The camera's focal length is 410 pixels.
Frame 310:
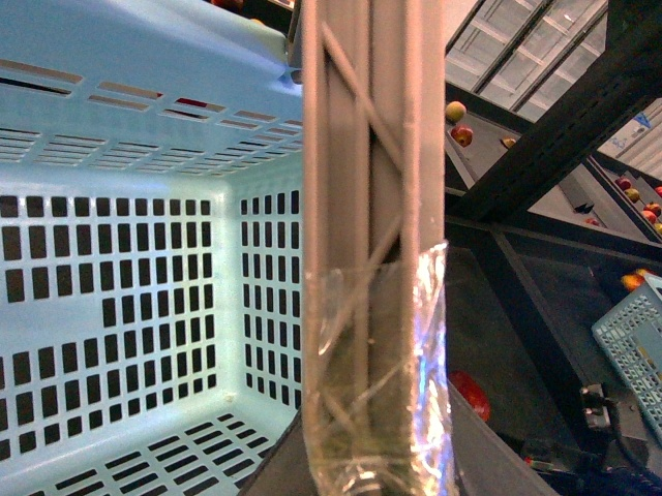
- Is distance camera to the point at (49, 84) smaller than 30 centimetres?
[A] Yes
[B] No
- [A] Yes
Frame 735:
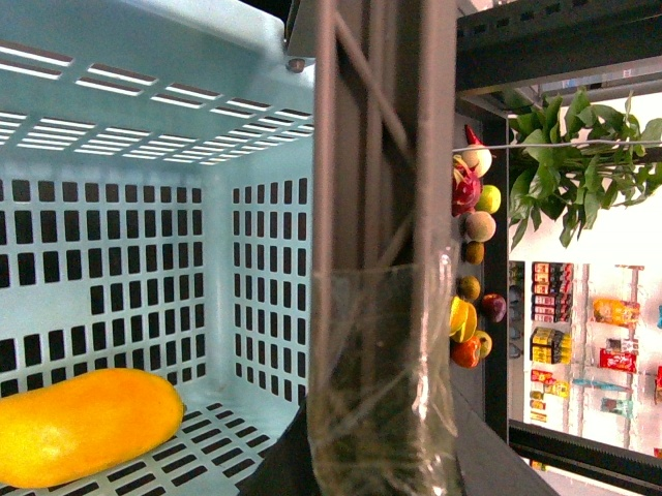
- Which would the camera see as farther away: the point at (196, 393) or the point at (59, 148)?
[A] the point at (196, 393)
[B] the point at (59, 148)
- [A] the point at (196, 393)
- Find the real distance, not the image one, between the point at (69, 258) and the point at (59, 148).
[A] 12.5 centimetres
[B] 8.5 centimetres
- [B] 8.5 centimetres
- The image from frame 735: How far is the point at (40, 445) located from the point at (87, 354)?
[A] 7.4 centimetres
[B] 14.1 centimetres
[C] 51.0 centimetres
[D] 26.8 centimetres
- [A] 7.4 centimetres
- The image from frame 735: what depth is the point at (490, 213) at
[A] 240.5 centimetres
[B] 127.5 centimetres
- [B] 127.5 centimetres
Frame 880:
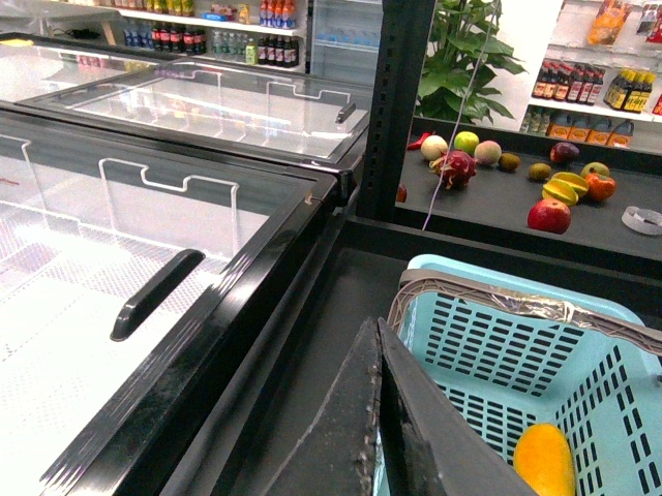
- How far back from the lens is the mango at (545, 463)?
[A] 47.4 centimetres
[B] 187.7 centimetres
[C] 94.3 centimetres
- [A] 47.4 centimetres
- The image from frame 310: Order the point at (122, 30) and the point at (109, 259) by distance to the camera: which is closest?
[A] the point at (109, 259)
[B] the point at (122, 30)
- [B] the point at (122, 30)
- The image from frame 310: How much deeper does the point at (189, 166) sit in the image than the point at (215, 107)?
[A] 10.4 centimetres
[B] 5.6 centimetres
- [A] 10.4 centimetres
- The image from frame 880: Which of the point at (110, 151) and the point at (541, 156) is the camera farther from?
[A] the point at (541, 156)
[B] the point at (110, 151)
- [A] the point at (541, 156)
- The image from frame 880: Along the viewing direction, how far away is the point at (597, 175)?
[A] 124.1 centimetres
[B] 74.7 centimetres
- [A] 124.1 centimetres
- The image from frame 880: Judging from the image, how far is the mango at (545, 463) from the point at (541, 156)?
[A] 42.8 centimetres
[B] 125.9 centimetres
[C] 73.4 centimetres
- [B] 125.9 centimetres
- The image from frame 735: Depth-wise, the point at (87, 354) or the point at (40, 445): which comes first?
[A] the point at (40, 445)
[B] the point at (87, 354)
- [A] the point at (40, 445)
